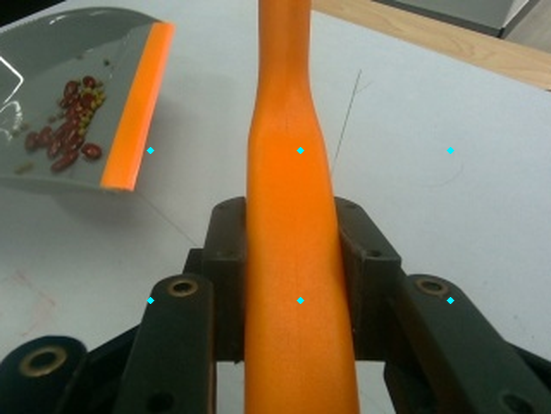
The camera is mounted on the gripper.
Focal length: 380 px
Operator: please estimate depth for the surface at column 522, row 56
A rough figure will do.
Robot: 40 centimetres
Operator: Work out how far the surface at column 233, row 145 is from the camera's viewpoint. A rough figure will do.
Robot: 30 centimetres
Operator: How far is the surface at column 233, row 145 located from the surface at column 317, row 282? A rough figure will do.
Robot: 23 centimetres
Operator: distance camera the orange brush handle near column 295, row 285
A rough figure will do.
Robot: 8 centimetres
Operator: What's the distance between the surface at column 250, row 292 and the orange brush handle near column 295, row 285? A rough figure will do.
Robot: 1 centimetre
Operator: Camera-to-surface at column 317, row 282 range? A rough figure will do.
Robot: 8 centimetres
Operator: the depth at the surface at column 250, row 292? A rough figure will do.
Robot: 8 centimetres
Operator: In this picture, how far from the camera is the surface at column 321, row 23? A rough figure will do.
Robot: 42 centimetres
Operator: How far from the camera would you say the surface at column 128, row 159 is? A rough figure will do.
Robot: 20 centimetres
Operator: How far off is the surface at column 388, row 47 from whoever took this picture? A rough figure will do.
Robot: 38 centimetres
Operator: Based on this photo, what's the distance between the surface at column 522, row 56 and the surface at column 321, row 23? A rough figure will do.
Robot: 21 centimetres
